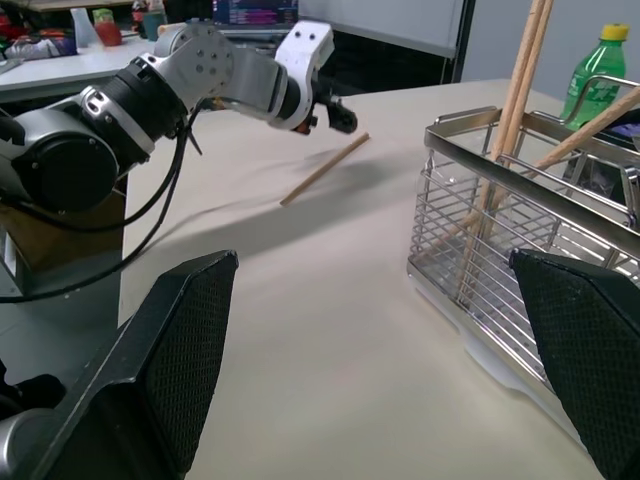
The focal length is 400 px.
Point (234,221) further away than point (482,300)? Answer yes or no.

yes

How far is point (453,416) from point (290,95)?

approx. 32.5 centimetres

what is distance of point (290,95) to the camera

approx. 40.6 centimetres

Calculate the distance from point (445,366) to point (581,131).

approx. 17.6 centimetres

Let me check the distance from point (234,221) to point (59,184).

approx. 19.3 centimetres

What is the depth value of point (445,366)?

approx. 28.4 centimetres

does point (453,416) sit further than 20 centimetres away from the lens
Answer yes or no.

yes

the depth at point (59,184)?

approx. 26.0 centimetres

